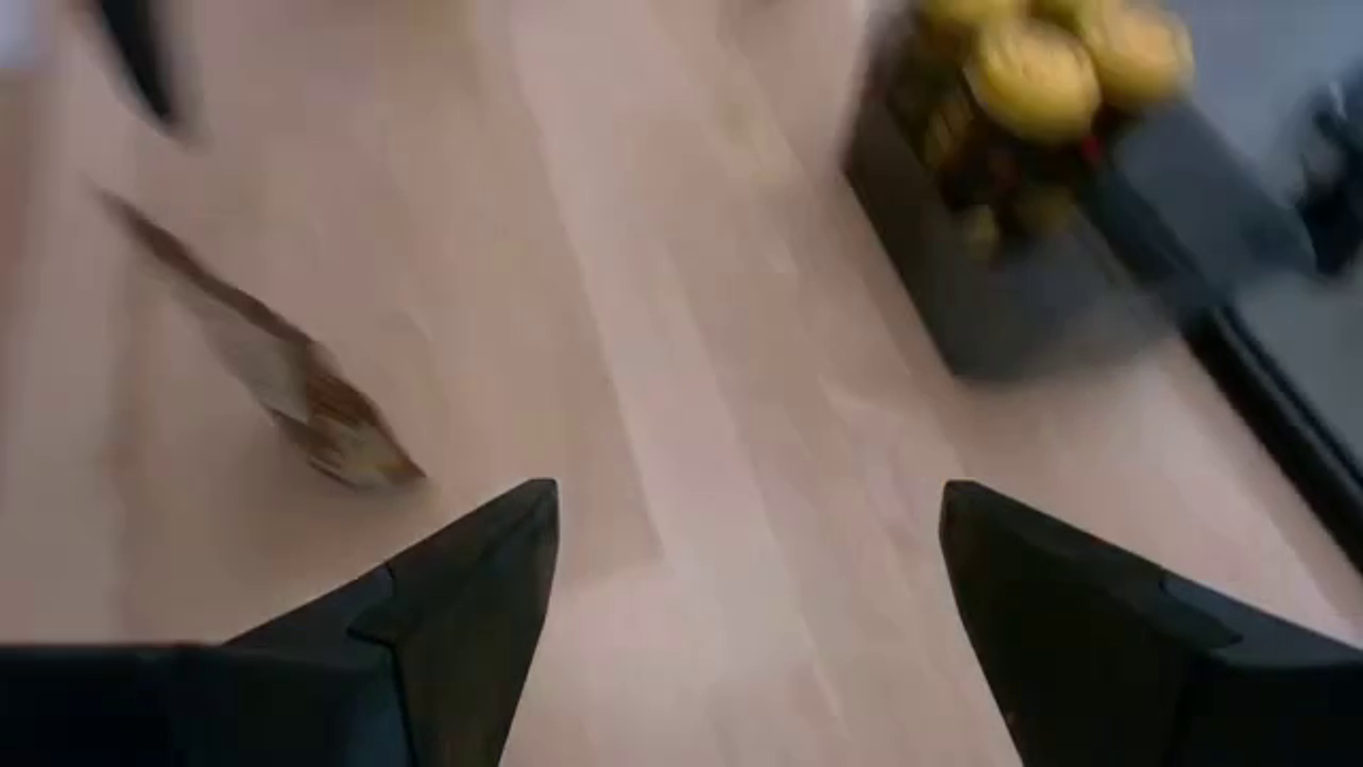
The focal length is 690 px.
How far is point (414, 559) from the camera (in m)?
0.07
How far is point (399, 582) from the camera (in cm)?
6.9
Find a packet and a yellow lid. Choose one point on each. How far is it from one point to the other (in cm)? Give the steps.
Packet: at (271, 354), depth ≈ 20.5 cm
Yellow lid: at (1033, 82), depth ≈ 26.9 cm
Offset across the image ≈ 28.3 cm
Depth offset = 26.9 − 20.5 = 6.4 cm
Distance = √(offset across the image² + depth offset²) = √(28.3² + 6.4²) = 29.0 cm
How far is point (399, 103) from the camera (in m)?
0.38
